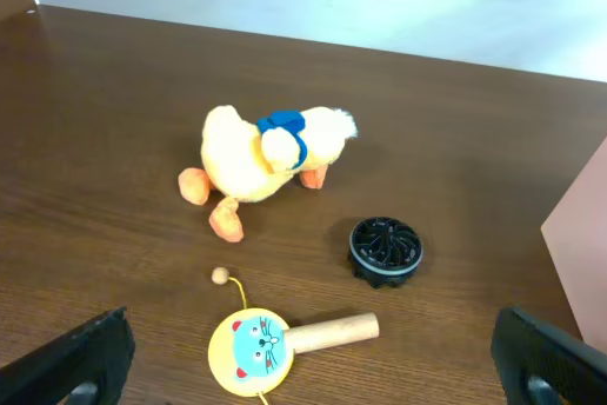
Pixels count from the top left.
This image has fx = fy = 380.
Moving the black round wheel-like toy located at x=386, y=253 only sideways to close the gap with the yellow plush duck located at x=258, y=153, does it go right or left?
Left.
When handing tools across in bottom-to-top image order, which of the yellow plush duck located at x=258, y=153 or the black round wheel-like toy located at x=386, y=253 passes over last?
The yellow plush duck.
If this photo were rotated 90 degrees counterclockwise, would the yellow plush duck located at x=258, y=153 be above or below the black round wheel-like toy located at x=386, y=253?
Below.
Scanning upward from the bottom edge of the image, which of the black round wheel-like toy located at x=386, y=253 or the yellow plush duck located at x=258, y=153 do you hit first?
The black round wheel-like toy.
